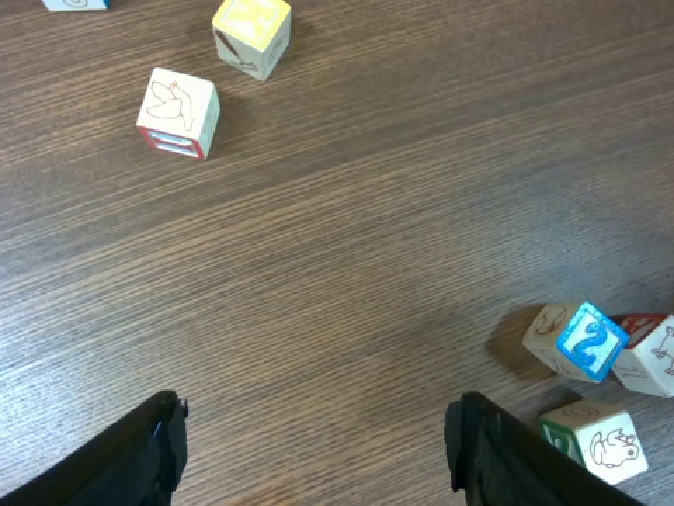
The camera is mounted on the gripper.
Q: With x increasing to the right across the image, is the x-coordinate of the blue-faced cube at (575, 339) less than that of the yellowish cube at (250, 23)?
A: no
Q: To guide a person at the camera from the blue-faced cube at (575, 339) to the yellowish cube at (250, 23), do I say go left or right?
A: left
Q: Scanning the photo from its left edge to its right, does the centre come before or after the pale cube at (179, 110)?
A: after
